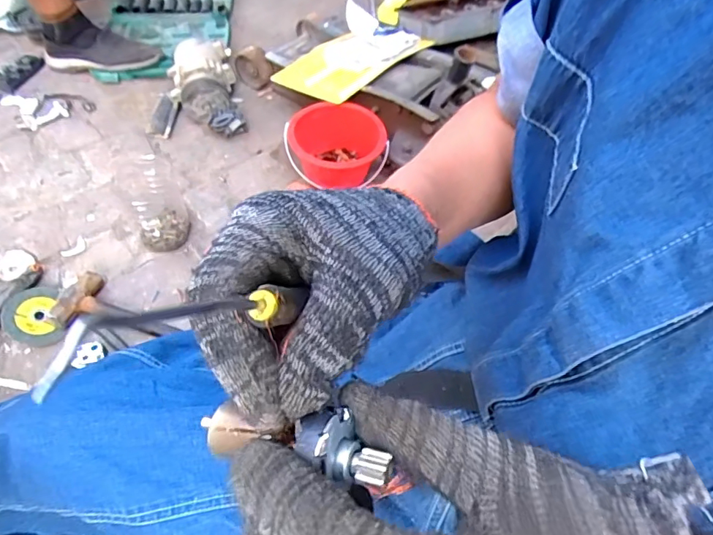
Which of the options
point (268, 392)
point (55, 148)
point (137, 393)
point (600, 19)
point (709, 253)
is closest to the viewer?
point (268, 392)

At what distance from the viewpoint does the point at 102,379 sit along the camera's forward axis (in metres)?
0.385

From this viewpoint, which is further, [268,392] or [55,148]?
[55,148]

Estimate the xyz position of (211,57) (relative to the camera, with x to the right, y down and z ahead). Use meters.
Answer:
(-0.301, -0.438, 1.026)

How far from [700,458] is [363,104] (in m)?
0.905

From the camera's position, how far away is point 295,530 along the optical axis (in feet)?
0.448

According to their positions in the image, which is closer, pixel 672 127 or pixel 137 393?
pixel 672 127

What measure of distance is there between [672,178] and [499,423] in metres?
0.144

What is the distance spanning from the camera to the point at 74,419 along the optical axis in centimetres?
35.6

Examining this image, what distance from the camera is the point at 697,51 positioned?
17.8cm

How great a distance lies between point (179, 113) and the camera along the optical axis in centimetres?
106.7

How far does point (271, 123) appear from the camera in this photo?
1.091 meters

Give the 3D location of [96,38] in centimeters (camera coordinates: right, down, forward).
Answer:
(-57.6, -50.7, 108.7)

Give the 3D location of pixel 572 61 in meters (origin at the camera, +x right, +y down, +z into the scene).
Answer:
(0.111, -0.106, 0.256)

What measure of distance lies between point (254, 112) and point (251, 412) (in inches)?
40.72

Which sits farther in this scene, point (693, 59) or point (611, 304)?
point (611, 304)

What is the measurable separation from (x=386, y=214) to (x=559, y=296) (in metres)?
0.090

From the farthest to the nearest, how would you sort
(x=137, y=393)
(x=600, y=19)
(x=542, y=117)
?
(x=137, y=393), (x=542, y=117), (x=600, y=19)

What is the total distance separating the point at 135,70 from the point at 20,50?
0.285 m

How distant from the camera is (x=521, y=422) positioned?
0.251 metres

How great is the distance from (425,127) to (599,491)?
0.882 m

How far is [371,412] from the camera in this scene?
0.568 feet

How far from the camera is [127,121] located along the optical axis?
3.467ft
